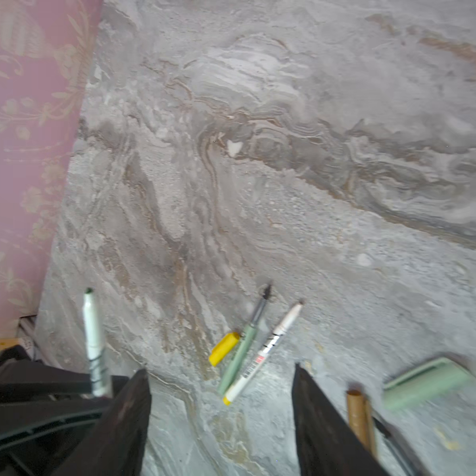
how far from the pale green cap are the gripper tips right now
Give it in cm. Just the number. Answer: 18.2
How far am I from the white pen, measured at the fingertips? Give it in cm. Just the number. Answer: 17.8
